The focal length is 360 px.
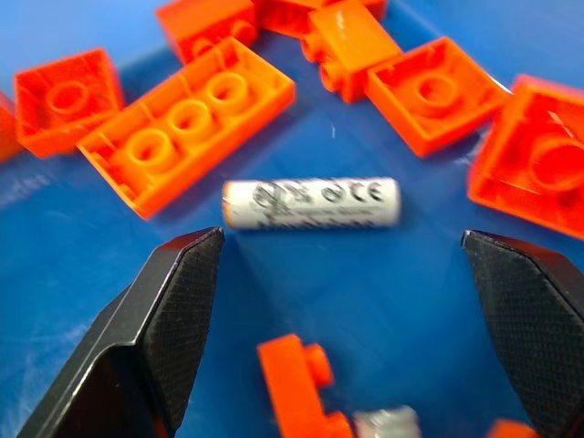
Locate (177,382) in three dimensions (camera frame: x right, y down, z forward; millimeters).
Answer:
(-20, 30, 66)

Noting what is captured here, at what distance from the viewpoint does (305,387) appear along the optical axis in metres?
0.081

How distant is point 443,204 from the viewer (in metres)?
0.108

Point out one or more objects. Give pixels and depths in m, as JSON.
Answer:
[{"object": "battery", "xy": [312, 203], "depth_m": 0.100}]

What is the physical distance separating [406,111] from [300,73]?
4.3cm

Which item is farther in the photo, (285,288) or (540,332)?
(285,288)

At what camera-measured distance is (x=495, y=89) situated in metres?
0.108

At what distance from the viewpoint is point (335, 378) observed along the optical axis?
0.300 feet

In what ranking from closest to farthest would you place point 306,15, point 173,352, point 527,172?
point 173,352 → point 527,172 → point 306,15

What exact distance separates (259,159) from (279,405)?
2.83 inches

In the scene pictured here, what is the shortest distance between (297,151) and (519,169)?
64 millimetres

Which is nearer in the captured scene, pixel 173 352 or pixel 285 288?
pixel 173 352

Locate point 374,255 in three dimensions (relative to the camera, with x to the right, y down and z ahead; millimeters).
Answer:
(25, 10, 103)

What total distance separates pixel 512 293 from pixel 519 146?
0.135 feet

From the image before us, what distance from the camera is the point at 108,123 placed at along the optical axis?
10.5cm

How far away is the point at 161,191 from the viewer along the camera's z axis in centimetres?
10.2

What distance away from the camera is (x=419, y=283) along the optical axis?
10.0cm

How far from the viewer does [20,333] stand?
0.096 m
